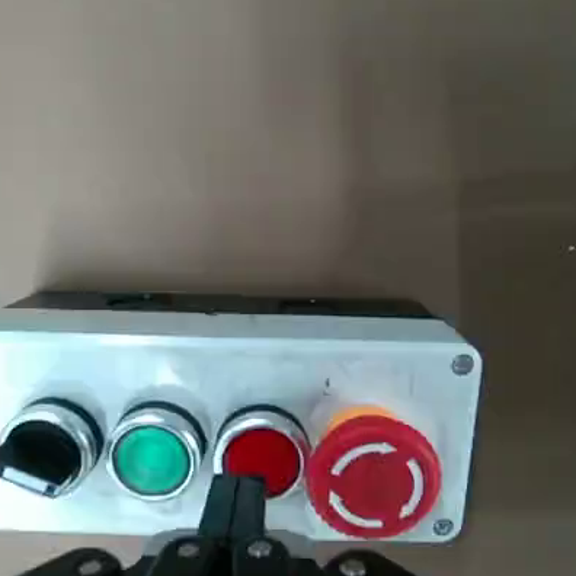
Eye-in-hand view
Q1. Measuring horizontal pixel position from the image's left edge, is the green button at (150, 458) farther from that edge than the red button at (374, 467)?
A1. No

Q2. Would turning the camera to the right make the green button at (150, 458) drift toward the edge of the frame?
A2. Yes

